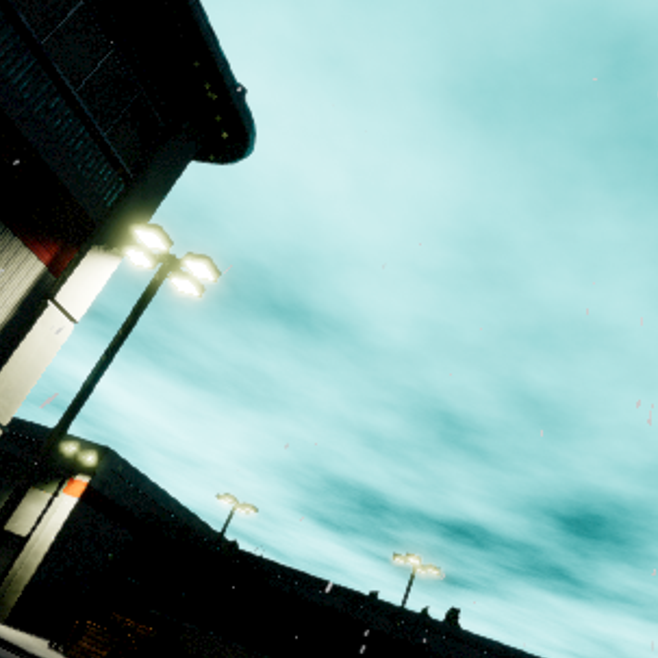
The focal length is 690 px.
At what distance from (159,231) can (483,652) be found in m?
48.9

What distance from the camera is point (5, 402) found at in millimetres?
14424

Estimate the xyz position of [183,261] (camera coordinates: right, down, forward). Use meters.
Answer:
(-3.25, -1.61, 16.26)

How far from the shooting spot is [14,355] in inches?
565

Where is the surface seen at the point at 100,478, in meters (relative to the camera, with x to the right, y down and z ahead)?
(-14.10, 9.24, 46.05)

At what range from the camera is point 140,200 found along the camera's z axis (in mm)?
16433

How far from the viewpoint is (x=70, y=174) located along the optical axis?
1483 centimetres

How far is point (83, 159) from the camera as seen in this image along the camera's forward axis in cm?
1504

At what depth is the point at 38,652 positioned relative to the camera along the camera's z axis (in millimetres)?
34824

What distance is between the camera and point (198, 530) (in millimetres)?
57266

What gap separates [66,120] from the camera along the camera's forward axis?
14.4m

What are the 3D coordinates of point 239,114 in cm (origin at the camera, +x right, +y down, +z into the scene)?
(-213, -538, 1723)

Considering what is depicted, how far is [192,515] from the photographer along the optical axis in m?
56.0
